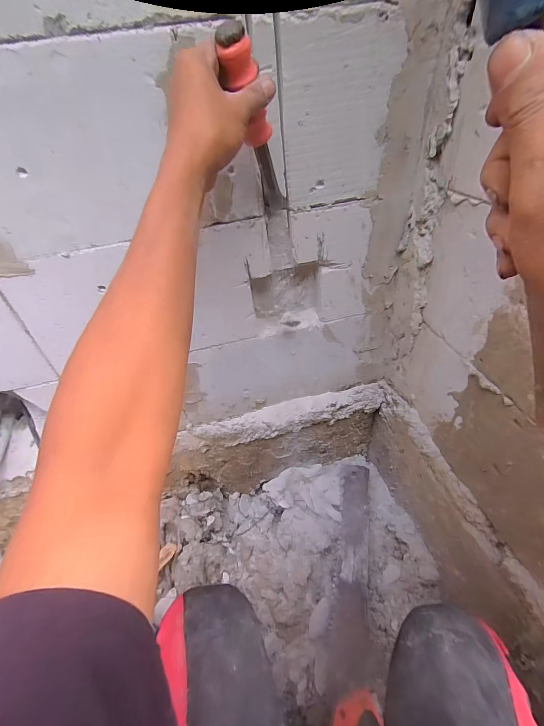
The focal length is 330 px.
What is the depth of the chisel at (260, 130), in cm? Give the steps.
Opposite edges: (226, 20), (269, 211)
Real span ≈ 22.1 cm
Span in the image = √((269 - 226)² + (211 - 20)²) = 196 px
Distance from the camera = focal length × real span / span in the image = 330 × 22.1 / 196 = 37.2 cm
